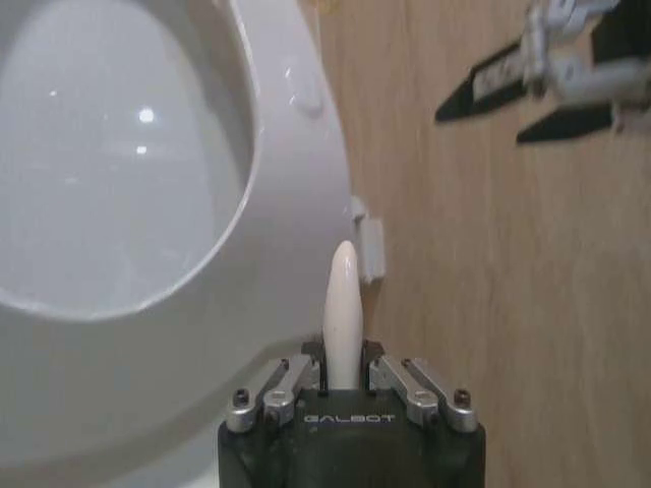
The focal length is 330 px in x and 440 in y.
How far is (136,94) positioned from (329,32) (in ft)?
1.905

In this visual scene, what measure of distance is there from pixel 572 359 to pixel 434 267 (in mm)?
215

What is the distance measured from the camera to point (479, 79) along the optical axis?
18.8 cm

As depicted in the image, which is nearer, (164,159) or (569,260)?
(164,159)

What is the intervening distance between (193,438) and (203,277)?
9.1cm

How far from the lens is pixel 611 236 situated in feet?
1.236

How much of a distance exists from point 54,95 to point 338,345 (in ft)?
0.862

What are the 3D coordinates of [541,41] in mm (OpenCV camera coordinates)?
(105, -75, 155)

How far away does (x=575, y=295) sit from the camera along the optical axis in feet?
1.334

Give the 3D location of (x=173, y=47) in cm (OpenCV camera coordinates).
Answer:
(-14.9, -14.9, 32.3)

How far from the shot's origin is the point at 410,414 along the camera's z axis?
116 mm

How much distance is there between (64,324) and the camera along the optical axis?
17.3cm

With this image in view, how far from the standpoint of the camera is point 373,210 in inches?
26.54

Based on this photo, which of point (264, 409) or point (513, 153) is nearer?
point (264, 409)

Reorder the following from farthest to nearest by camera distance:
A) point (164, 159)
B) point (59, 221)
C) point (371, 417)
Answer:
point (164, 159), point (59, 221), point (371, 417)

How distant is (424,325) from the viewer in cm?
58.6

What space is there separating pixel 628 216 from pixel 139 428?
501 mm

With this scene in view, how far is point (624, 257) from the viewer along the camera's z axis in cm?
36.9

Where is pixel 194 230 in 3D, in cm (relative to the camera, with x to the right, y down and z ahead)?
(-11.3, -1.2, 28.7)

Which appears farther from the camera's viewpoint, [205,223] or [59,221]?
[205,223]

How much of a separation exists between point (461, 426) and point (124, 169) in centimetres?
28.1

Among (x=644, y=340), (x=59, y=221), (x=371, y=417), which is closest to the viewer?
(x=371, y=417)

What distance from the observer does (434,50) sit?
1.821ft
